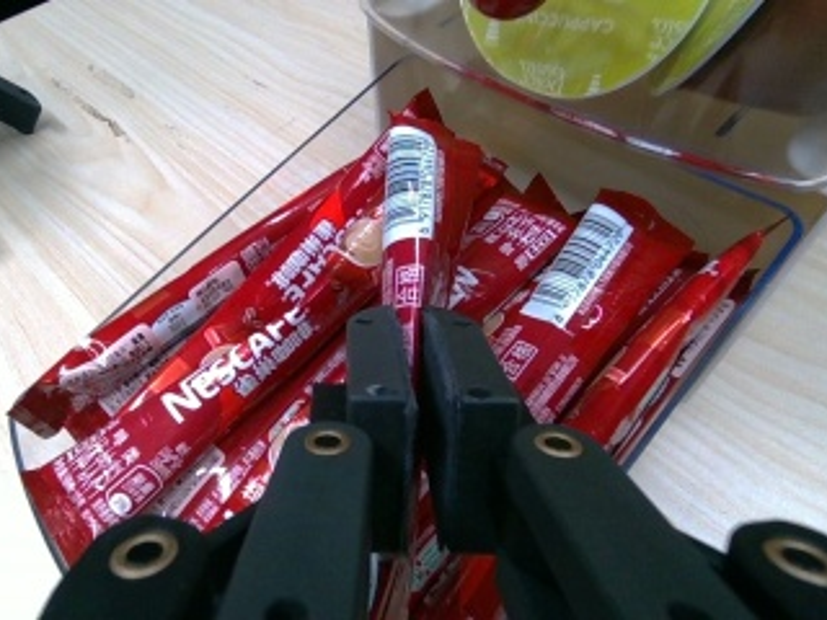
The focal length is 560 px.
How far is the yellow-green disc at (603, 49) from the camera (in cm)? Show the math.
Real size ≈ 4.1 cm
Opposite edges: (479, 49), (673, 49)
Size in the image = 673 − 479 = 194 px
Distance from the camera = focal length × real size ÷ size in the image = 560 × 4.1 ÷ 194 = 11.8 cm
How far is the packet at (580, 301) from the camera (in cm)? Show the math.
Real size ≈ 2.1 cm
Opposite edges: (545, 275), (621, 333)
Size in the image = √((621 − 545)² + (333 − 275)²) = 96 px
Distance from the camera = focal length × real size ÷ size in the image = 560 × 2.1 ÷ 96 = 12.2 cm
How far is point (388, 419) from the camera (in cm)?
7.4
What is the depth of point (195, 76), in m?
0.347
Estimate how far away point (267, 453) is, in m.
0.132
